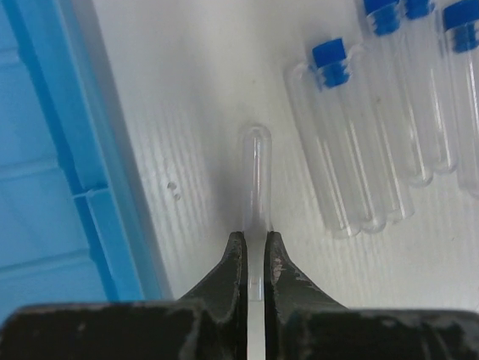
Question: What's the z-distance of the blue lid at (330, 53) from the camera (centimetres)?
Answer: 13.0 centimetres

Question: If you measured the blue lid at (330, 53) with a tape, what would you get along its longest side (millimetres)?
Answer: 17 millimetres

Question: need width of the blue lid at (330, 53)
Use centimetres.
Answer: 1.1 centimetres

